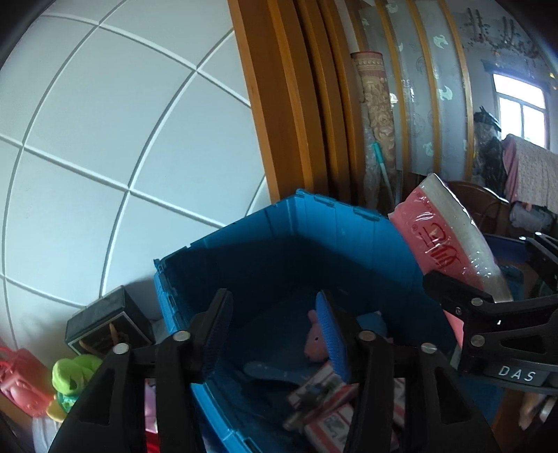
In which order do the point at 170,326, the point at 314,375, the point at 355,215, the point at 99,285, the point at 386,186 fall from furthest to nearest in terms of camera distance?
1. the point at 386,186
2. the point at 99,285
3. the point at 355,215
4. the point at 314,375
5. the point at 170,326

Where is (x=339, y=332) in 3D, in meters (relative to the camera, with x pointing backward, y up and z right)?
(-0.079, -0.039, 0.026)

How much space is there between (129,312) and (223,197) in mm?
474

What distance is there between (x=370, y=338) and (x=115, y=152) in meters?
0.663

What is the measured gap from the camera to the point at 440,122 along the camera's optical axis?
80.5 centimetres

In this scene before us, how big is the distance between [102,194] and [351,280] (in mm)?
709

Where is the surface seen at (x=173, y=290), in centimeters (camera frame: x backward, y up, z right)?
(-31.4, -8.5, -16.5)

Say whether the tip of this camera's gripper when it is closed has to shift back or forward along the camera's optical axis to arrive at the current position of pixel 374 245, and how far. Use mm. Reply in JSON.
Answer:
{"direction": "forward", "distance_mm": 274}

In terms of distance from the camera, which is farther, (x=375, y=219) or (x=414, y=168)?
(x=414, y=168)

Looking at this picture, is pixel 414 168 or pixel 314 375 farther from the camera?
pixel 414 168

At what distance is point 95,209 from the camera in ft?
1.467

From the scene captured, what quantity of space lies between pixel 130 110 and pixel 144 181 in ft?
0.719

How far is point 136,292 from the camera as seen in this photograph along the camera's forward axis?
591 millimetres

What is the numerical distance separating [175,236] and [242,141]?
0.383 meters

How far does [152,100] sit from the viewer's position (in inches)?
17.59

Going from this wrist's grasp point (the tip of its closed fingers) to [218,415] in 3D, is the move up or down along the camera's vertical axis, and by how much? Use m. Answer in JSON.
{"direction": "down", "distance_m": 0.125}

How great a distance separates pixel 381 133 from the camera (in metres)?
0.901

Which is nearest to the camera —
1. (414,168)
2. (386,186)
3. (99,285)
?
(99,285)

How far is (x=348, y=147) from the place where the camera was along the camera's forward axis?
2.715 feet

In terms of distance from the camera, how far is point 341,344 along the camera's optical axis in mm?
73

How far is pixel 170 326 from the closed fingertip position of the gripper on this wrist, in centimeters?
21.6

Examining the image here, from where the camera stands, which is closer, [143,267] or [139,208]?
[139,208]

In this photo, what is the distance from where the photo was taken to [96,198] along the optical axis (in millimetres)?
442

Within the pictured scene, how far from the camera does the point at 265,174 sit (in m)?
0.701

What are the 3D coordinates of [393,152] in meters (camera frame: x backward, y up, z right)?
(-0.960, 0.458, 0.633)

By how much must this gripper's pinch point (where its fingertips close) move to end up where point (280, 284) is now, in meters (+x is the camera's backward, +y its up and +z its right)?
(-0.478, -0.099, 0.017)

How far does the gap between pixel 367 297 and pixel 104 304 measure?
0.739 m
